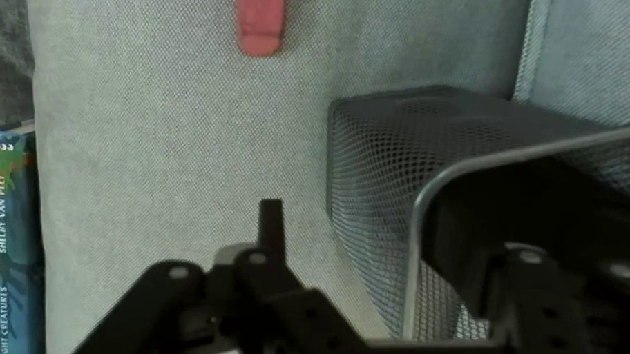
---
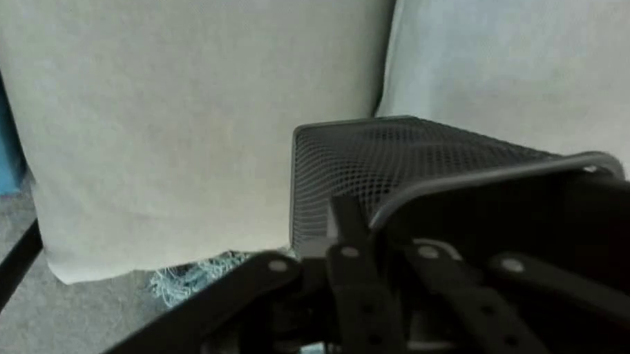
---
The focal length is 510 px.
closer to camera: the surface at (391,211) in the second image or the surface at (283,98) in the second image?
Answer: The surface at (391,211) in the second image.
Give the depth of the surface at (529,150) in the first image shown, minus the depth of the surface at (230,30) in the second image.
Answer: -15.8 cm.
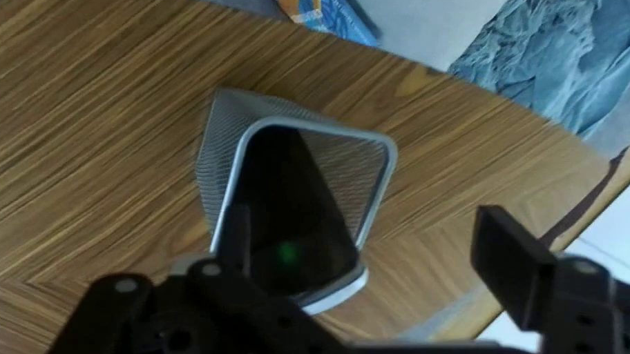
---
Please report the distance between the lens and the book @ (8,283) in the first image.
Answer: Around 35.3 cm.
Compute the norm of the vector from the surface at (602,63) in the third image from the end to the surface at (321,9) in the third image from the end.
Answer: Around 11.2 cm.
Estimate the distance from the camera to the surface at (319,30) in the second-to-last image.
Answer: Around 34.5 cm.
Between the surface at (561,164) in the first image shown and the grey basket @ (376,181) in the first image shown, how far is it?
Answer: Around 7.0 cm.
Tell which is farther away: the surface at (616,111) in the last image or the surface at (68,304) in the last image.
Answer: The surface at (616,111) in the last image.
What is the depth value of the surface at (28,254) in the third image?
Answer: Around 34.1 cm.
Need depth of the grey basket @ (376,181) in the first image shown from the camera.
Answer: Around 19.4 cm.
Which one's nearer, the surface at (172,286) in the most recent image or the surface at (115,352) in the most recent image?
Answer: The surface at (115,352) in the most recent image.
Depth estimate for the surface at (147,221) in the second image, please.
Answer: Around 43.2 cm.
